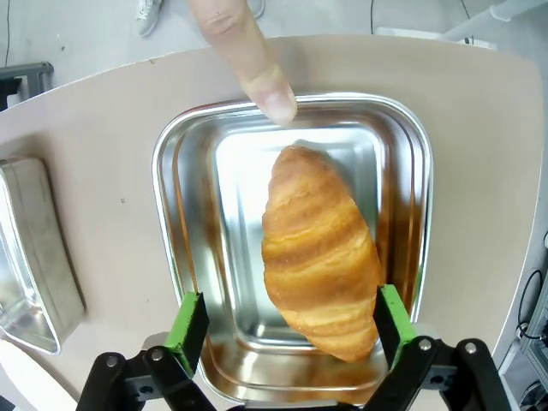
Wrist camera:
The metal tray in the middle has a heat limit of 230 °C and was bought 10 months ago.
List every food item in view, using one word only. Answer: Croissant
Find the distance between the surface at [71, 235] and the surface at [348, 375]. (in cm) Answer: 24.6 cm
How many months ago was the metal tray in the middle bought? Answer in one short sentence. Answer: It was bought 10 months ago.
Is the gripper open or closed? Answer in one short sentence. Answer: The gripper is open.
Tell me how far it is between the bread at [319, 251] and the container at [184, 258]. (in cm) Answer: 7.2 cm
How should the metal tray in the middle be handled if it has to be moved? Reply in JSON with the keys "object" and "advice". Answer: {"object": "metal tray", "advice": "Hold it firmly by the rim and keep it level so that what is in it does not slide out."}
